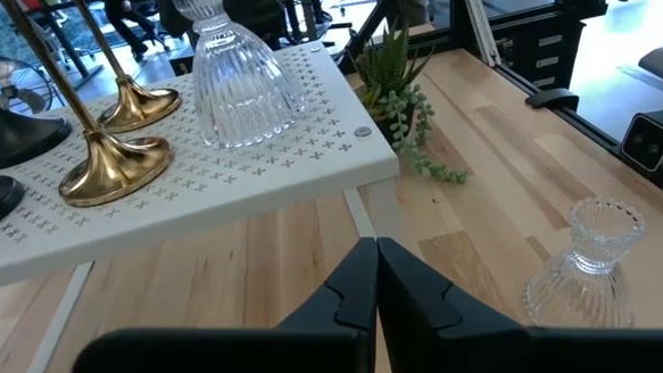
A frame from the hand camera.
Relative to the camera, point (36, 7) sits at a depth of 321.8 centimeters.
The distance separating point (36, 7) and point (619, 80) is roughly 443.0 centimeters.
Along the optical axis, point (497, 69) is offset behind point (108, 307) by 23.9 centimeters.
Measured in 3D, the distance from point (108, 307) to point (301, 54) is 31.2 centimeters.
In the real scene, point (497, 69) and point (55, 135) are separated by 60.3 centimeters, point to point.
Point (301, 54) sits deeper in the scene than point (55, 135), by 5.3 centimeters.
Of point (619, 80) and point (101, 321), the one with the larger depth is point (619, 80).
